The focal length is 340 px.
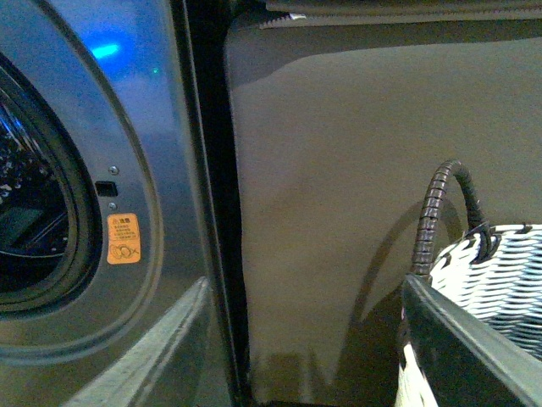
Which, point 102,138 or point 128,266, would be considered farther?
point 128,266

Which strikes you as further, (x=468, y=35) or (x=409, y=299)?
(x=468, y=35)

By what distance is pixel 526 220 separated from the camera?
288mm

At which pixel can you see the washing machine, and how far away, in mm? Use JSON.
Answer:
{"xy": [162, 170], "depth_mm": 284}

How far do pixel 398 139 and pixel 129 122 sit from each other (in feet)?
0.697

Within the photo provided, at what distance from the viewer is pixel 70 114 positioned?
10.33 inches

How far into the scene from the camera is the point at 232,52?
9.88 inches

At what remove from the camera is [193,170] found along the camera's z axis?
0.942ft

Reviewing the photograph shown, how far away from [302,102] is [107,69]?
146mm

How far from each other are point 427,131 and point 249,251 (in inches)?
7.70

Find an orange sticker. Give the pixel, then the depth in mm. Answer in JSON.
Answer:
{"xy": [124, 238], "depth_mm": 322}

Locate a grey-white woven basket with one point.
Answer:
(500, 271)

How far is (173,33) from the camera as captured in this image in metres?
0.230

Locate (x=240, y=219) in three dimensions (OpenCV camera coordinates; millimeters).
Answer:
(-32, 12, 355)

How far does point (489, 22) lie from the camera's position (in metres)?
0.224

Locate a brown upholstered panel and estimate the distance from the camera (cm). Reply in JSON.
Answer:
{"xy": [339, 170], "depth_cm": 28.5}

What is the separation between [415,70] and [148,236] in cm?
26.6

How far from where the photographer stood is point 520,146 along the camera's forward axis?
26.1 centimetres

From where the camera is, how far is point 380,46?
0.235m

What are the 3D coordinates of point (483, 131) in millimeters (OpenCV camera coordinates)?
(164, -58, 258)

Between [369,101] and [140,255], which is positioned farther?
[140,255]
